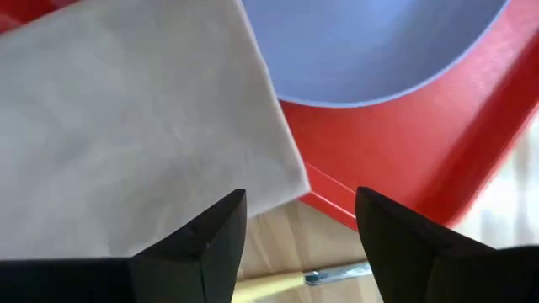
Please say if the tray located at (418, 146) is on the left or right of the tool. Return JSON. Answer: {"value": "right"}
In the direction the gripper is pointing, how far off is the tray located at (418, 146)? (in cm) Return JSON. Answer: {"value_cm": 10.7}
